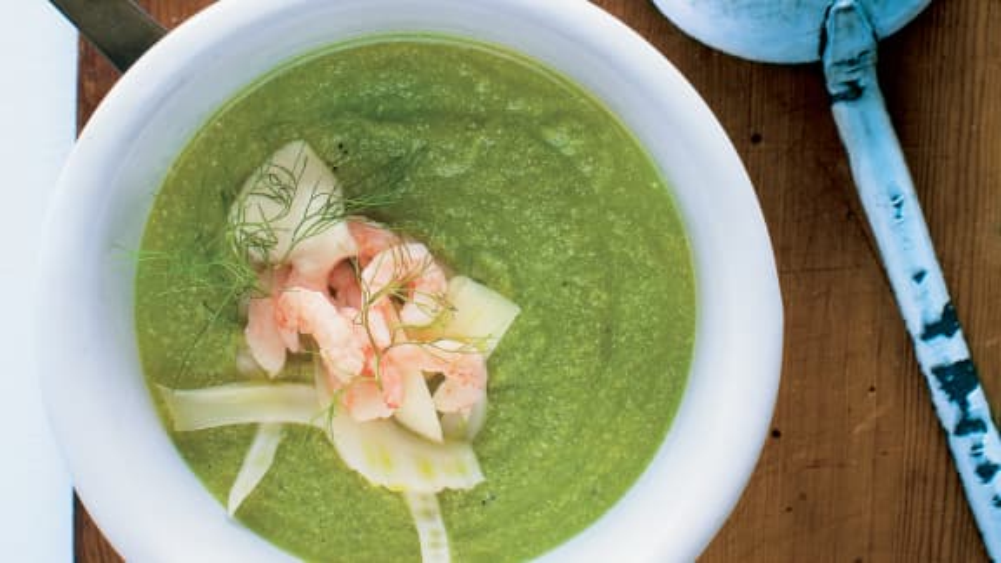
Find the true width of the sliced fennel located at (242, 405). Tell me briefly. Answer: 1.1 cm, roughly.
What's the camera depth reading for the pink shrimp located at (268, 325)? Answer in a sentence. Answer: It's roughly 52.0 cm from the lens.
Edge to edge, how wide is the pink shrimp located at (268, 325)? Tell me briefly. Answer: Roughly 1.3 cm.
Camera-to-sliced fennel located at (242, 405) range? Tell me briefly. Answer: Roughly 52.3 cm.
